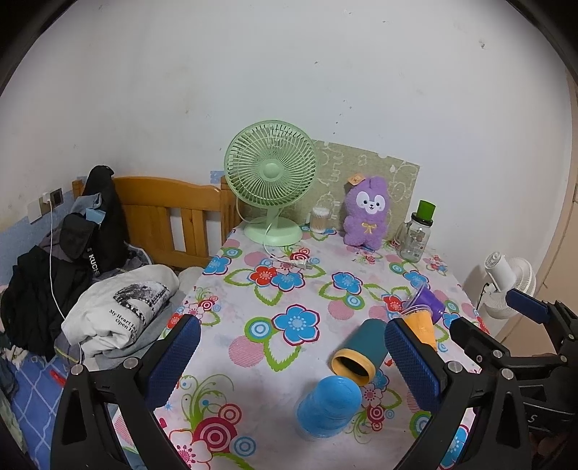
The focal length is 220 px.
What's the camera's distance to the point at (x=355, y=313), in centimetres? Answer in JSON.
=> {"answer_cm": 41.3}
Can you tell how far the purple plush rabbit is from the camera, in centimetres? Answer in JSON.
=> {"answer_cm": 61.5}
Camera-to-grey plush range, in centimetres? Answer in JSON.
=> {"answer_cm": null}
Need depth of the wooden bed at pixel (x=169, y=217) from the camera. Answer in centimetres. Answer in JSON.
=> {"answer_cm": 76.8}
is the point at (x=381, y=75) further away than 20 centimeters from cam
Answer in JSON.
=> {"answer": true}
